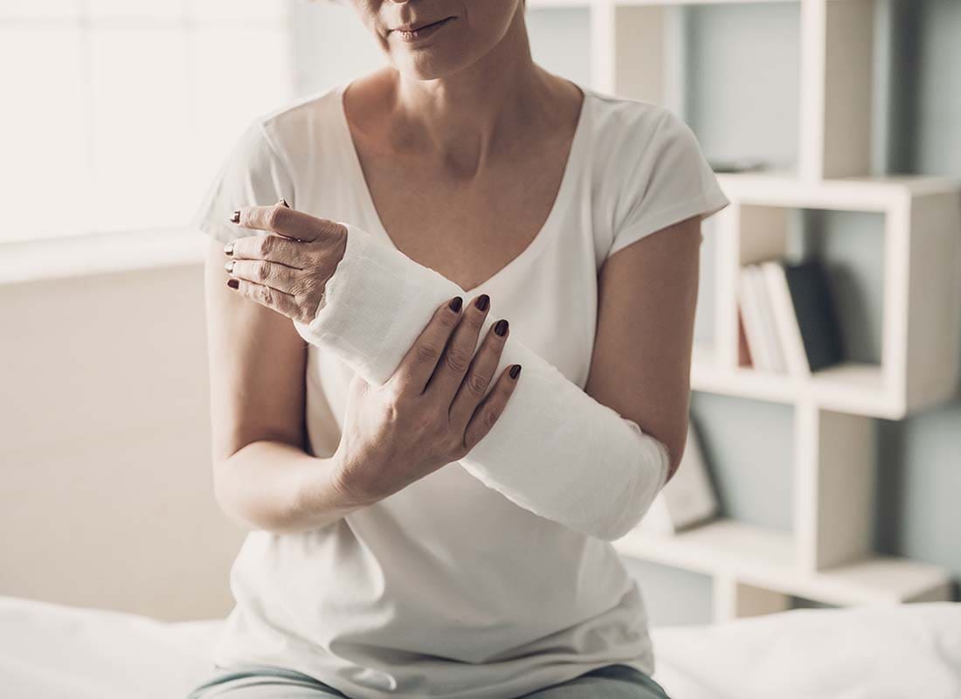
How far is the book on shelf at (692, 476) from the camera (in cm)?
280.3
